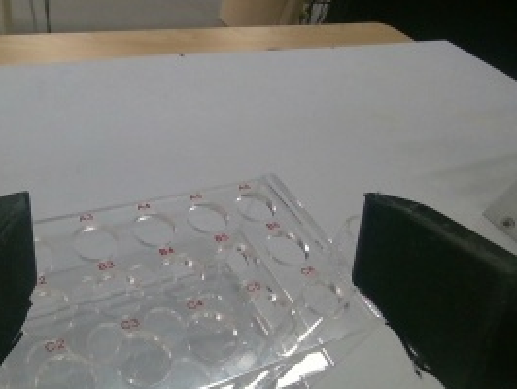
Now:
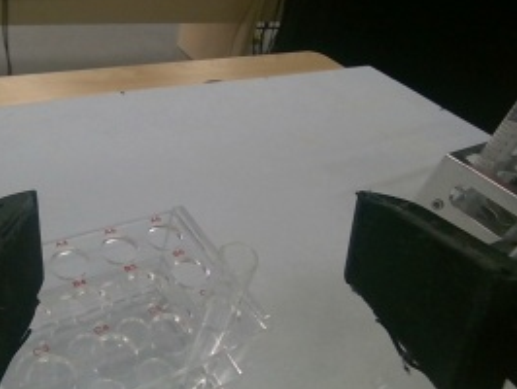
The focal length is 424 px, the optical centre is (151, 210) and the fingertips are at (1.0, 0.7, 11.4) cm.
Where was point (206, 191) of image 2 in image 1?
[275, 163]
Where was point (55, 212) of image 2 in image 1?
[113, 177]
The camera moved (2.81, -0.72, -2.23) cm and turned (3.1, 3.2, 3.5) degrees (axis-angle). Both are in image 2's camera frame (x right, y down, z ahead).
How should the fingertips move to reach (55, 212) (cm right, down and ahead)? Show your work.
Match in image 1: (113, 177)
Lens distortion: small
Corrected for the turn = (113, 177) rotated by (-3.1, -3.2, -3.5) degrees = (88, 203)
Shift in x = 88 - 55 = 33 px
Pixels from centre = 88 - 151 = -63 px
Depth = (focal length × move right - pixels from centre × move ahead) / shift = (424 × 2.81 - (-63) × (-2.23)) / 33 = (1191.44 - 140.49) / 33 = 1050.95 / 33 = 31.8 cm
Right of the camera = (x - centre x) × depth / focal length = (55 - 151) × 31.8 / 424 = -7.2 cm
Down from the camera = (y - centre y) × depth / focal length = (212 - 210) × 31.8 / 424 = 0.1 cm
Offset = (right, down, depth) - fingertips = (-7.2, 0.1, 31.8) - (1.0, 0.7, 11.4) = (-8.2, -0.6, 20.4) cm
Between the fingers? no
